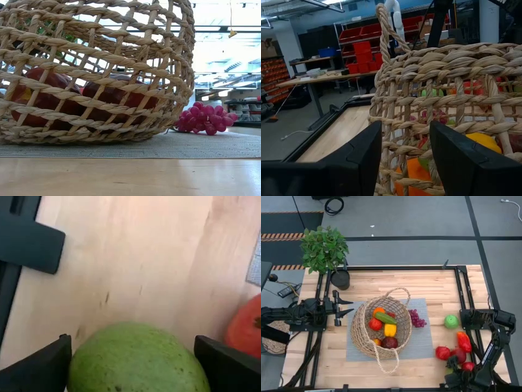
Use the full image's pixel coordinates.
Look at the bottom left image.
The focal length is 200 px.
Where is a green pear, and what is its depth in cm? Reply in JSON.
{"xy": [138, 372], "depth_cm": 7.4}
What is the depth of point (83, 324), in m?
0.125
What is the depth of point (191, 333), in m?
0.142
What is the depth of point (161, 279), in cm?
13.2
